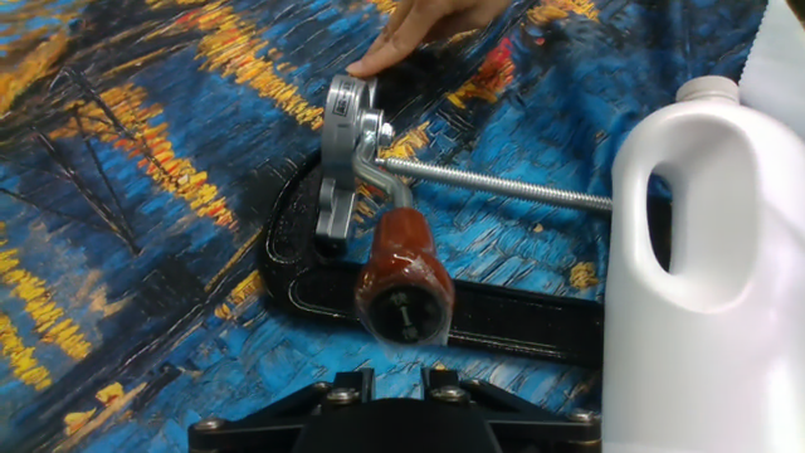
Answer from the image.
**Question:** I need the width of the red knob. Use inches. Answer in a sentence.
**Answer:** I'd estimate 1.4 inches.

**Question:** please estimate depth for the red knob
Use inches. Answer in a sentence.
**Answer:** The camera is 8.6 inches from the red knob.

